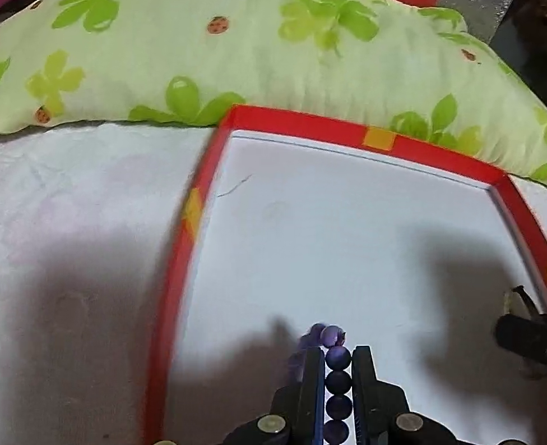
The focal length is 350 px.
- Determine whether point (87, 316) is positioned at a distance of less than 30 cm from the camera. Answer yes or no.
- yes
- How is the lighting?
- Dim, with soft shadows
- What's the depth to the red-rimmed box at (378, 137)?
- 27.9 cm
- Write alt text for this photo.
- A gripper with dark, beaded fingers reaches over a white surface with a red rim, beside a green floral cushion.
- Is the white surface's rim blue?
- No, it's red with yellow patches.
